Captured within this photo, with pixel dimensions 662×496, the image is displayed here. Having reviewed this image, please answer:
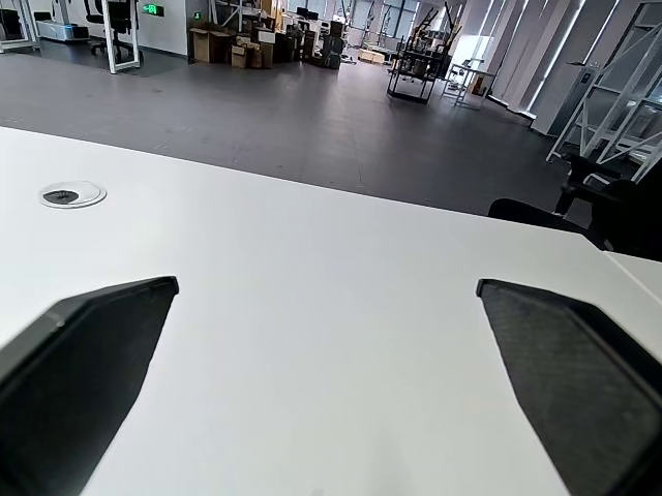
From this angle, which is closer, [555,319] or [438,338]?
[555,319]

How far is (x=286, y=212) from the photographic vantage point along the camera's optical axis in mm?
383

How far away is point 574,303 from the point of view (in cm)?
6.6

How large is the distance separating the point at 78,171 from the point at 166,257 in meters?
0.19

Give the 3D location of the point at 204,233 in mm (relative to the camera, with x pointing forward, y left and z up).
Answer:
(313, 127, 32)

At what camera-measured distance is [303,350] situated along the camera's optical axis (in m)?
0.23

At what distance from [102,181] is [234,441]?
328mm

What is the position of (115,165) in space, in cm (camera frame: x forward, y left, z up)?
(38.0, 26.2, 12.0)

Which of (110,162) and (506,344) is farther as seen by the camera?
(110,162)

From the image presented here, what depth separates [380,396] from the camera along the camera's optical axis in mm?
213

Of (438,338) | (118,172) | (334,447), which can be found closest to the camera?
(334,447)

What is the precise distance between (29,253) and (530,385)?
335 millimetres

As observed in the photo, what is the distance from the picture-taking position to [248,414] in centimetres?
18.4

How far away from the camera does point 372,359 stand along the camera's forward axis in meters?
0.24

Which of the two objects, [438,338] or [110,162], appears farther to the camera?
[110,162]

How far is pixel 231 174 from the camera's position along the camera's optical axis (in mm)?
430

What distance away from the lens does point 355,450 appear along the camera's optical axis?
18.2 cm

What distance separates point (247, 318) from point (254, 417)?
0.08 metres

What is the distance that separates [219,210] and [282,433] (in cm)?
25.3

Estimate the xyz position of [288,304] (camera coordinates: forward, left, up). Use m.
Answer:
(0.262, 0.037, -0.033)

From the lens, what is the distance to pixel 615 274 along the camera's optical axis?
0.46 metres

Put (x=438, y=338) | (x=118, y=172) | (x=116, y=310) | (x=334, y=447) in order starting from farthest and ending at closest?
1. (x=118, y=172)
2. (x=438, y=338)
3. (x=334, y=447)
4. (x=116, y=310)

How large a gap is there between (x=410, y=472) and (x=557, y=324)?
15.4 centimetres
